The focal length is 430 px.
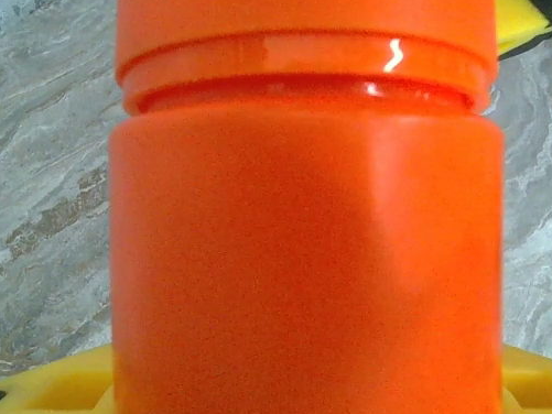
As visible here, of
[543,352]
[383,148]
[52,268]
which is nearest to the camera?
[383,148]

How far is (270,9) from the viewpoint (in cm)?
4.5

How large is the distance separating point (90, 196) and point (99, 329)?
0.12m

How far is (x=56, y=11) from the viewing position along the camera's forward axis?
20.27 inches

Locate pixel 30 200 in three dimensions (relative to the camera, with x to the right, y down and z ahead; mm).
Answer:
(-209, -6, 380)

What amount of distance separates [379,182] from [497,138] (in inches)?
0.81

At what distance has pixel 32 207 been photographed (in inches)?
14.82

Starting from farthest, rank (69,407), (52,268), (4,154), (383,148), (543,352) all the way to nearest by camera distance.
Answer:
(4,154), (52,268), (543,352), (69,407), (383,148)

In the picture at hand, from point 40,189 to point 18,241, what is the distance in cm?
5.0

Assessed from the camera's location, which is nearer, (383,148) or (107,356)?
(383,148)

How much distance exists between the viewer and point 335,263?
0.150ft

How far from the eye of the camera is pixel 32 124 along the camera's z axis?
1.393 ft

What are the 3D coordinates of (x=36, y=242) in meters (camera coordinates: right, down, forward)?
(-0.192, 0.028, 0.359)

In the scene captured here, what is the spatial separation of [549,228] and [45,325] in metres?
0.41

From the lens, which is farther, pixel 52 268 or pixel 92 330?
pixel 52 268

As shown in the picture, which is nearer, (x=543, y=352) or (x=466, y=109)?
(x=466, y=109)

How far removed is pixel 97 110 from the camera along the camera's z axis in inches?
17.05

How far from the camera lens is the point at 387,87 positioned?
48 millimetres

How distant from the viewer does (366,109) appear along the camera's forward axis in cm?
4.5

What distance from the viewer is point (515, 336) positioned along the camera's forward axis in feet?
1.03

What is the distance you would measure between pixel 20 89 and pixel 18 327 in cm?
25.2

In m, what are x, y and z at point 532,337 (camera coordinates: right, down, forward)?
(0.191, 0.098, 0.313)
